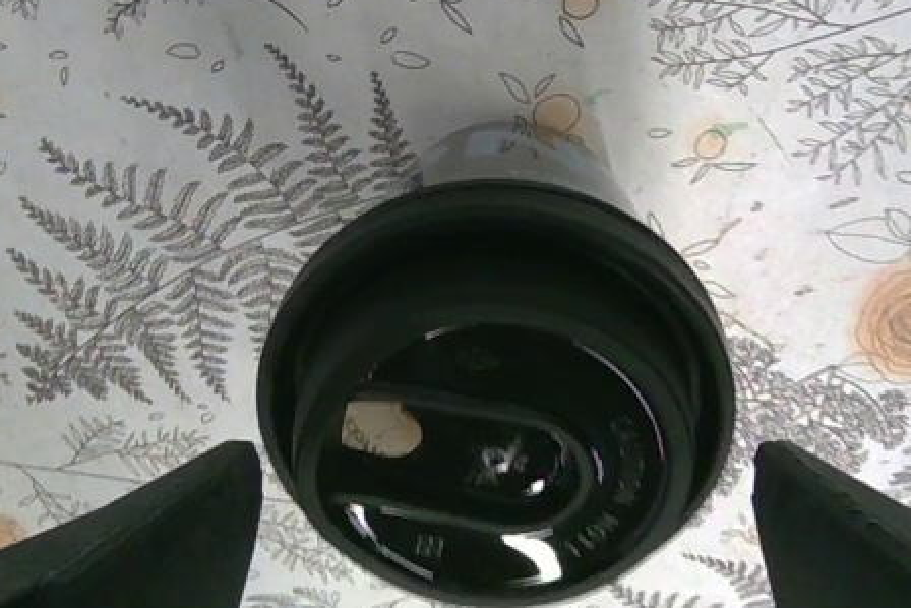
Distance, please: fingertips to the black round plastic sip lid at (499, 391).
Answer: ~11 millimetres.
